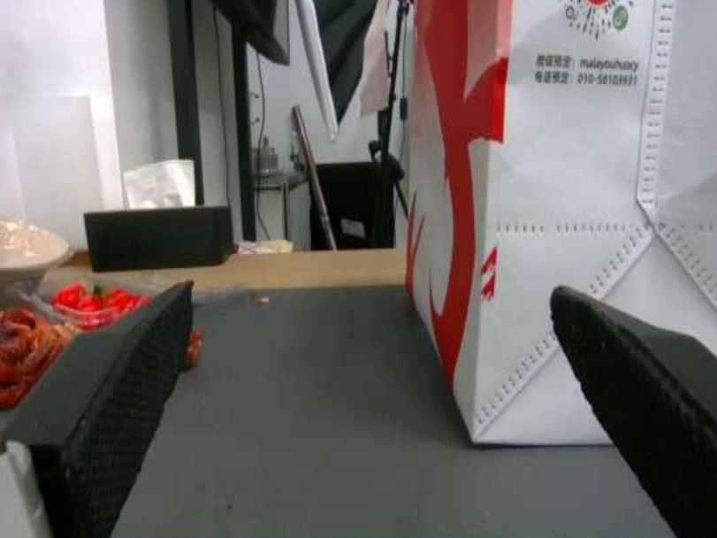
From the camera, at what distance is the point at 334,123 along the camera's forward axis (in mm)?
1275

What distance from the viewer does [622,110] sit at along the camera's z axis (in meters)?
0.220

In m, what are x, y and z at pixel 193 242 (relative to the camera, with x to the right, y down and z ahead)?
(-0.288, -0.034, 0.722)

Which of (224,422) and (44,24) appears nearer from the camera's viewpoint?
(224,422)

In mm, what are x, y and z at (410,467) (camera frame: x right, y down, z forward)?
(28, 82, 236)

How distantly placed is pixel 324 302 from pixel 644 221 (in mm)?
358

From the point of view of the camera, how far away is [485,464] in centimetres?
23.5

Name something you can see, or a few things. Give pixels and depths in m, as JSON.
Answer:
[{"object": "takeout bag", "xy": [562, 223], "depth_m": 0.225}]

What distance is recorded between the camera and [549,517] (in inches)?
7.84

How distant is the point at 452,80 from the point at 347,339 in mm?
208

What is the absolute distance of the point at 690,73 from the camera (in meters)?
0.218

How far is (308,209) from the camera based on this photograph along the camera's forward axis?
274.6cm

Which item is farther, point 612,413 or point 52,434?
point 612,413

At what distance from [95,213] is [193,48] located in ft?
1.230

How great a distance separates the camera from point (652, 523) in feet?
0.644

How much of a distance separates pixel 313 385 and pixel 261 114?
7.767ft

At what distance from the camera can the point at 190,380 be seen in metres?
0.344

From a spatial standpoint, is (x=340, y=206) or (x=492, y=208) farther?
(x=340, y=206)
